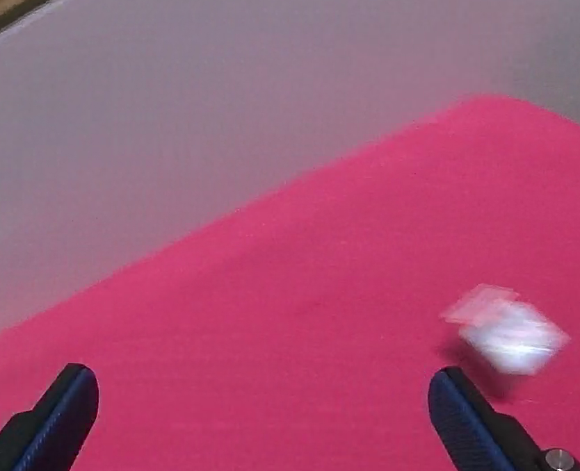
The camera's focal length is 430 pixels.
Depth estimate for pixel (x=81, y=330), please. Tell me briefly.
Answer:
Looks like 13.3 inches.
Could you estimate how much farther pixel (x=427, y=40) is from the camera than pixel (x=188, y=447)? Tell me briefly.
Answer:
6.2 inches.
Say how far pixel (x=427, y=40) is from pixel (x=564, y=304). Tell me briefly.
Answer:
roughly 11.4 inches
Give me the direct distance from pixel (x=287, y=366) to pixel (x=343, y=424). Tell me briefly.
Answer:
2.2 inches
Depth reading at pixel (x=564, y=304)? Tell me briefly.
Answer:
Somewhere near 8.6 inches.
